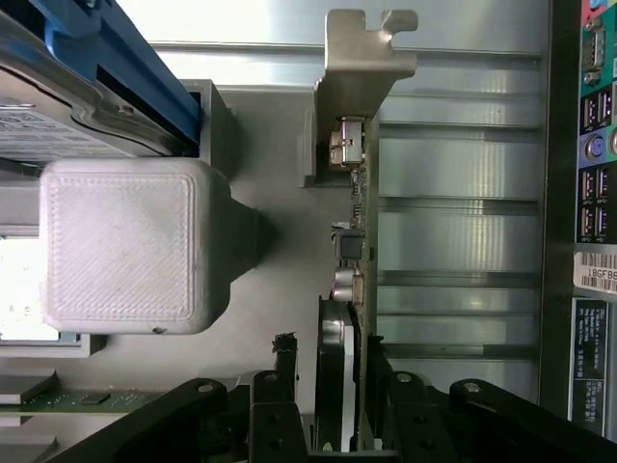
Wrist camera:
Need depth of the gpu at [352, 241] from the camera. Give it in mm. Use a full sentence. Looking through the camera, the gpu at [352, 241] is about 136 millimetres away.
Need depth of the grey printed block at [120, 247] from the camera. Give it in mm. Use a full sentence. Looking through the camera, the grey printed block at [120, 247] is about 59 millimetres away.
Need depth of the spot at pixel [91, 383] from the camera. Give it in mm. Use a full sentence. Looking through the camera, the spot at pixel [91, 383] is about 200 millimetres away.
